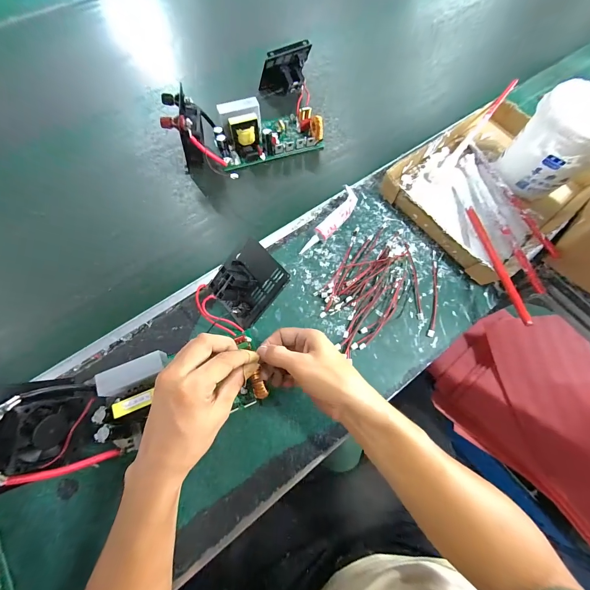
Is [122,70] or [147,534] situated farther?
[122,70]

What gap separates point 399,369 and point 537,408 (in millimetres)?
673

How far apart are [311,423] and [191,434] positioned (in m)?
0.16

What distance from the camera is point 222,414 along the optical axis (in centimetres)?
26.0

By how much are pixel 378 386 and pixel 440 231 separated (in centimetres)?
24.8

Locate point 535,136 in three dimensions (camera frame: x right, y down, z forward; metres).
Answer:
(0.360, -0.236, 0.413)

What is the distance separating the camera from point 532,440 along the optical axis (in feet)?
2.37

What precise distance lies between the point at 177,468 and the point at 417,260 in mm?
399

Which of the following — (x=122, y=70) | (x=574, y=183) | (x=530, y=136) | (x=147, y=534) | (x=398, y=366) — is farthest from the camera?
(x=122, y=70)

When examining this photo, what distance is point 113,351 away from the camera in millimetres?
369

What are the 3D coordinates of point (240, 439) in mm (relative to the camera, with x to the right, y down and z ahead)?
(-66, 176, 336)

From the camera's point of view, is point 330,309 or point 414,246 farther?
point 414,246

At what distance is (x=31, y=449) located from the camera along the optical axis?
0.895 ft

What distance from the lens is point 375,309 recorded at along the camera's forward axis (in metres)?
0.39

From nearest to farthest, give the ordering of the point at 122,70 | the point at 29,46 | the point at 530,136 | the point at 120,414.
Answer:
the point at 120,414 → the point at 530,136 → the point at 29,46 → the point at 122,70

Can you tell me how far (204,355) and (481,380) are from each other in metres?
0.86

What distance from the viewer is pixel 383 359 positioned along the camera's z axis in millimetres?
372

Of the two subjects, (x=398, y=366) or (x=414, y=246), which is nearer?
(x=398, y=366)

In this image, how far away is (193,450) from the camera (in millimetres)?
242

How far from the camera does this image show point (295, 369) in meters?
0.28

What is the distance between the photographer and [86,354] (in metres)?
0.36

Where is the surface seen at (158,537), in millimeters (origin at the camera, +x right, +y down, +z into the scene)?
(-116, 205, 234)

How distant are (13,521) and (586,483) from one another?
1102mm
